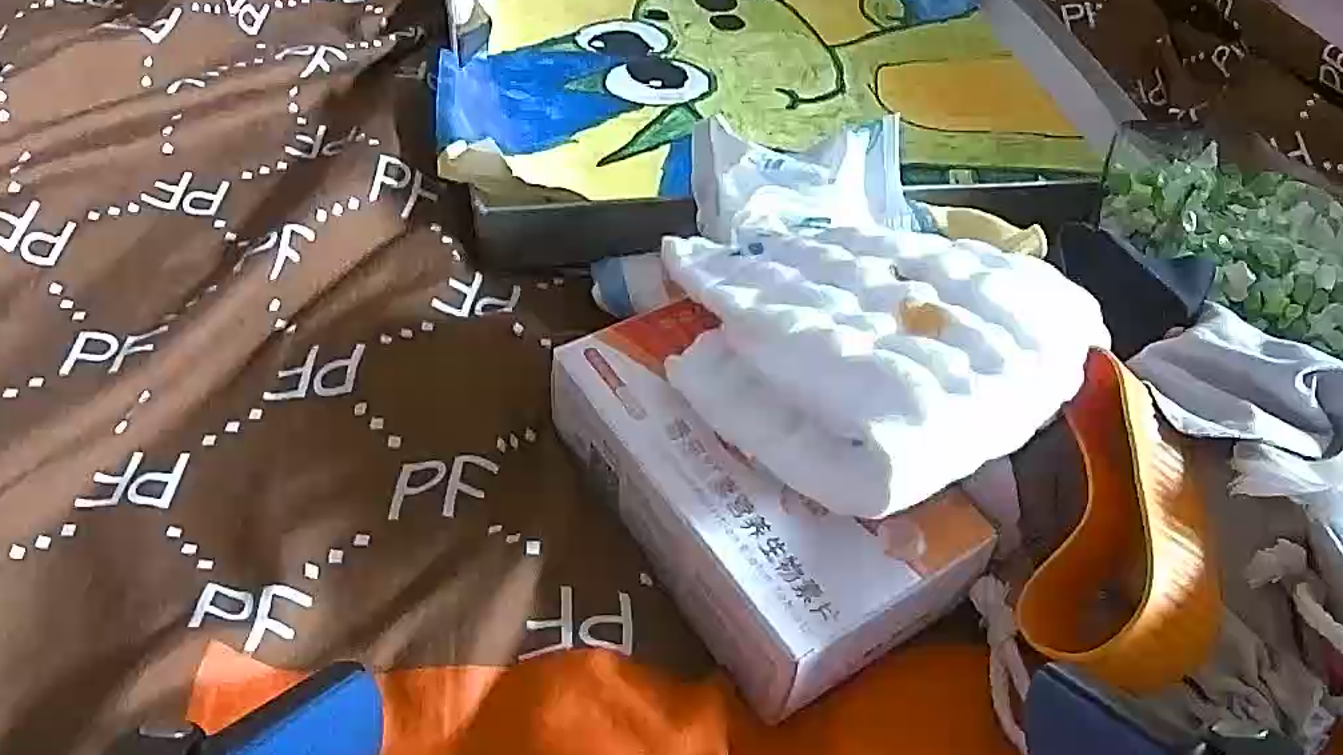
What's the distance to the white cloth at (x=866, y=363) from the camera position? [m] About 0.265 metres from the camera.
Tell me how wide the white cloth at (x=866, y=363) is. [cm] 12.3 centimetres, roughly.
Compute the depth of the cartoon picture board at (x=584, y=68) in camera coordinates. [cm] About 51.4 centimetres from the camera.
